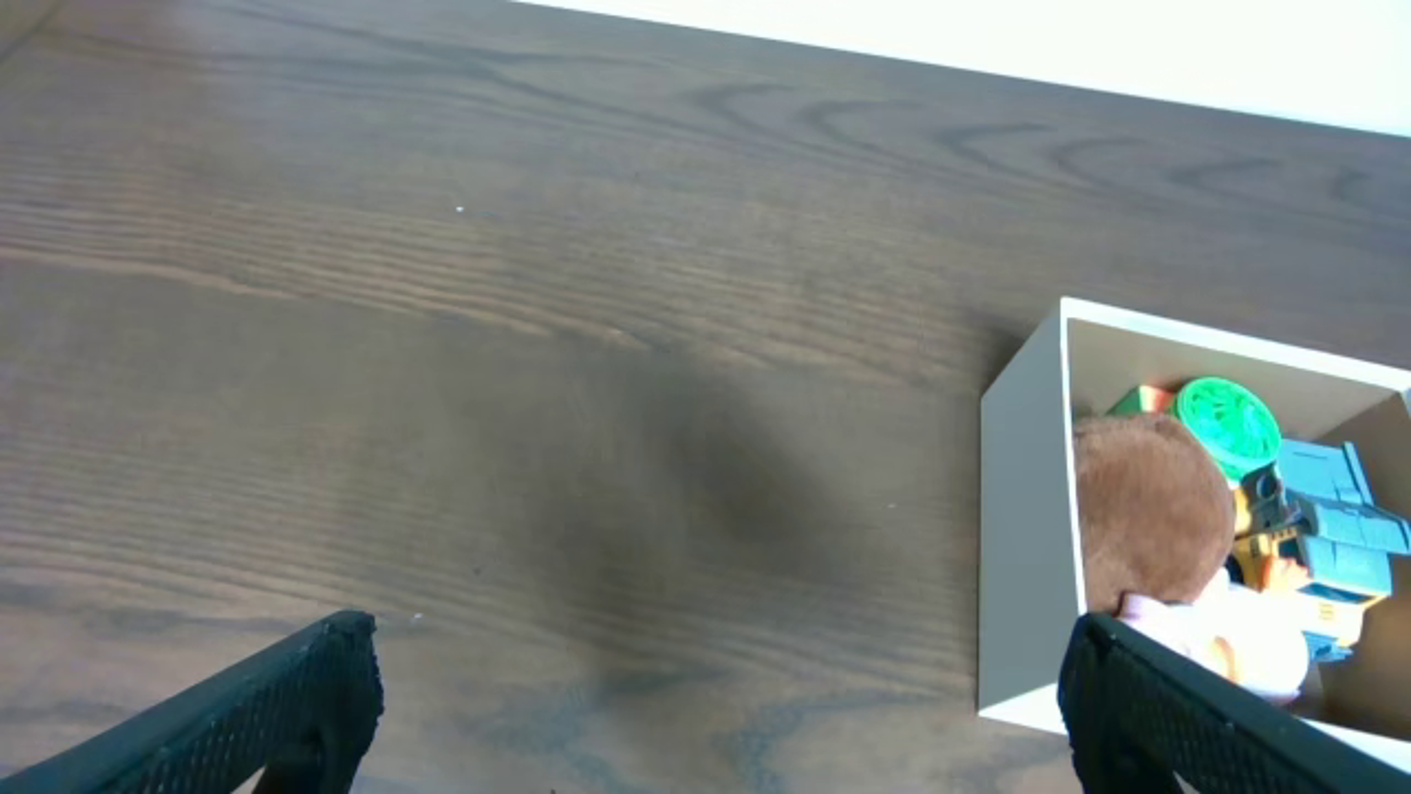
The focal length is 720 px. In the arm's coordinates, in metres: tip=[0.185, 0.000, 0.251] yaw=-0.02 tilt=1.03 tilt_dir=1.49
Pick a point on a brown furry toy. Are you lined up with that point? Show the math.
Brown furry toy: pixel (1154, 492)
Going straight down, the gripper lands at: (644, 791)
Error right in the picture ≈ 0.212 m
Error up in the picture ≈ 0.111 m
Picture right, in the arm's axes = (cos(yaw), sin(yaw)) = (cos(-0.02), sin(-0.02)) = (1.000, -0.020)
Picture up, in the arm's axes = (-sin(yaw), cos(yaw)) = (0.020, 1.000)
Move = error right × picture right + error up × picture up = 0.212 × (1.000, -0.020) + 0.111 × (0.020, 1.000) = (0.214, 0.107) m
New position = tip + move = (0.185, 0.000) + (0.214, 0.107) = (0.399, 0.107) m
Distance to move = √(0.214² + 0.107²) = 0.239 m
Lined up (within 0.02 m)? 0.239 ≥ 0.02, so no
